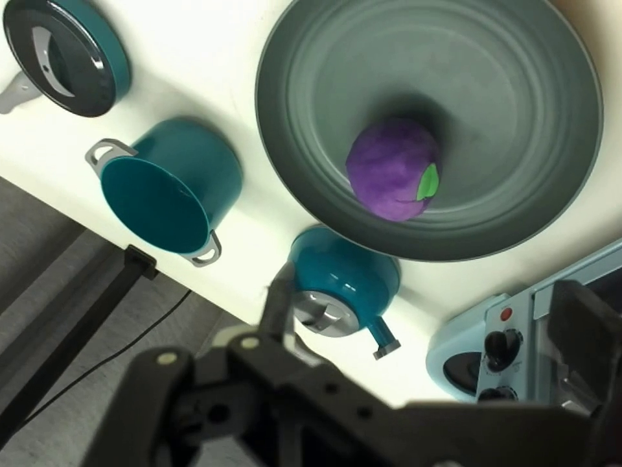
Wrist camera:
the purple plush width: 7 centimetres
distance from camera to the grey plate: 34 centimetres
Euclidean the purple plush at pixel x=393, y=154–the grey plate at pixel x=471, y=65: 9 centimetres
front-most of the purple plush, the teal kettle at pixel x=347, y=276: The purple plush
